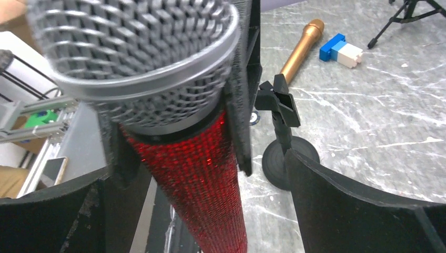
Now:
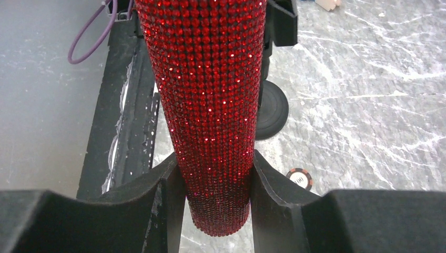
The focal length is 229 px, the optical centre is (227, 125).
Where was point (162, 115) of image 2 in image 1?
hidden
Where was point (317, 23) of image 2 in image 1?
[341, 80]
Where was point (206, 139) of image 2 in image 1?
moved
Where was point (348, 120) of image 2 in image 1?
[380, 169]
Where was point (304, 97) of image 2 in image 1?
[335, 149]
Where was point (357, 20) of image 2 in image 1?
[380, 73]
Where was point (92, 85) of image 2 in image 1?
hidden
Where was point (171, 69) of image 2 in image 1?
moved
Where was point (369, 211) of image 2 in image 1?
on the gripper
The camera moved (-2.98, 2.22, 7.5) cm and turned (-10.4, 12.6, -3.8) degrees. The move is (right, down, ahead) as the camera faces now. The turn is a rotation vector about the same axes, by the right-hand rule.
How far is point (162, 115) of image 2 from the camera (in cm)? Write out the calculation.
In image 1: hidden, so can't triangulate
Depth ≈ 40.9 cm
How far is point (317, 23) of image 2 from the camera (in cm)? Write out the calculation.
In image 1: (341, 80)
Lens distortion: small
Corrected for the turn = (341, 80) rotated by (10.4, -12.6, 3.8) degrees = (291, 46)
Disparity in x = 291 − 317 = -26 px
Pixels from centre = 291 − 227 = 64 px
Depth = (focal length × move right − pixels from centre × move ahead) ÷ disparity = (229 × (-2.98) − 64 × 7.5) ÷ (-26) = (-682.42 − 480) ÷ (-26) = -1162.42 ÷ (-26) = 44.7 cm
